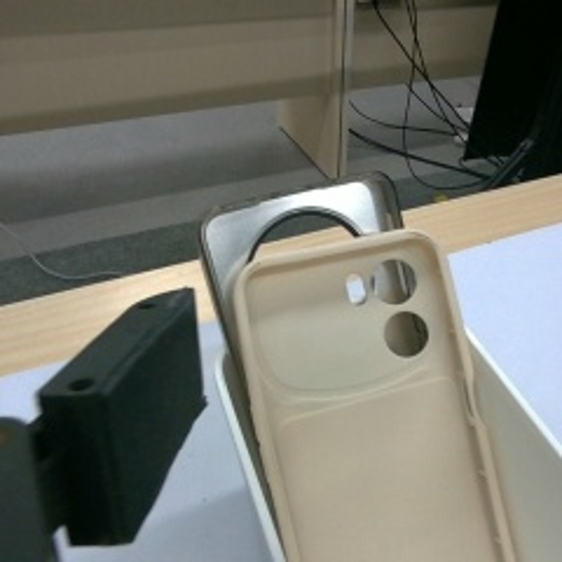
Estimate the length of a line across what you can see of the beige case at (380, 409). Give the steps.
Real size ≈ 8.3 cm
Endpoints: (259, 438), (469, 389)
Apparent size = √((469 - 259)² + (438 - 389)²) = 216 px
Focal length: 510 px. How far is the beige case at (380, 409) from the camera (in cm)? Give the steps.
Distance = focal length · real size / apparent size = 510 · 8.3 / 216 = 19.6 cm
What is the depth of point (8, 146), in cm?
205.6
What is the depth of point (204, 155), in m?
2.040
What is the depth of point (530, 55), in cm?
136.8
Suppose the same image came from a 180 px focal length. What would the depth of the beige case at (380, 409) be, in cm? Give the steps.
Distance = focal length · real size / apparent size = 180 · 8.3 / 216 = 6.9 cm
